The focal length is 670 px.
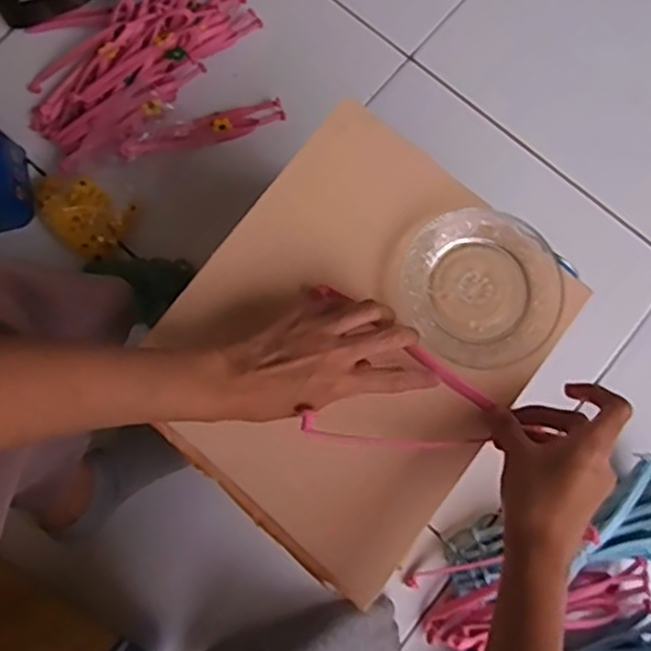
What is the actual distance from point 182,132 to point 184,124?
0.016m

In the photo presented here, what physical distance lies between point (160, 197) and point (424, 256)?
37.6 centimetres

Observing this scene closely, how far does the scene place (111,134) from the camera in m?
0.721

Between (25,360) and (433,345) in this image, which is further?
(433,345)

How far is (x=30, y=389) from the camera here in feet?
1.075

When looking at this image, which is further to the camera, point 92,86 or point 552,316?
point 92,86

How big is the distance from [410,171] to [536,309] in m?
0.136

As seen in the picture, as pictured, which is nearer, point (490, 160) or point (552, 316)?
point (552, 316)

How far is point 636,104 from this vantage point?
865 mm

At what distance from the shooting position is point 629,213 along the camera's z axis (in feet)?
2.944

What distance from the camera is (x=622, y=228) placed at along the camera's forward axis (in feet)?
2.487

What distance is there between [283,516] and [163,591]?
283mm

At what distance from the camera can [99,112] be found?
70.7 centimetres

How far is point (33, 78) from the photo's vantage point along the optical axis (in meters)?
0.752

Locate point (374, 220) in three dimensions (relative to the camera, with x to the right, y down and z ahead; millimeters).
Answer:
(38, -81, 503)

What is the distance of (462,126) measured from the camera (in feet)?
2.578

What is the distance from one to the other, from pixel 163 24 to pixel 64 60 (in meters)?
0.129

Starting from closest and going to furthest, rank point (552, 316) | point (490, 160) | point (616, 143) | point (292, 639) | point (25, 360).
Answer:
point (25, 360) → point (552, 316) → point (292, 639) → point (490, 160) → point (616, 143)

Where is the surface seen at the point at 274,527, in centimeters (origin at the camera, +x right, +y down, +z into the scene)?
(-3.5, 13.5, 47.9)

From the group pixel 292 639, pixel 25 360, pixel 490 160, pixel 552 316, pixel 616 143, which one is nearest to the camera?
pixel 25 360

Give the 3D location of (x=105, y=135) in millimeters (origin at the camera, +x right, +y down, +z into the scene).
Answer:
(-245, -213, 718)

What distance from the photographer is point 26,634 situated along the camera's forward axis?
0.587 metres
